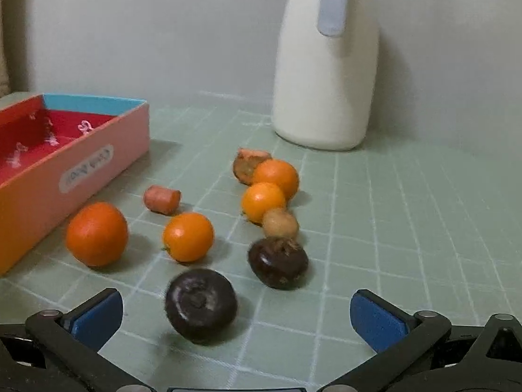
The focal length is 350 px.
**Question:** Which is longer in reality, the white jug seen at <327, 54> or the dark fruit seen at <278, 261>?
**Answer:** white jug

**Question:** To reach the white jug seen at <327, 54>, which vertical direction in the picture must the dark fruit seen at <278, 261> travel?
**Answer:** up

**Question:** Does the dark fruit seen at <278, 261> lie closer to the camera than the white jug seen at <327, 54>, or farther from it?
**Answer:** closer

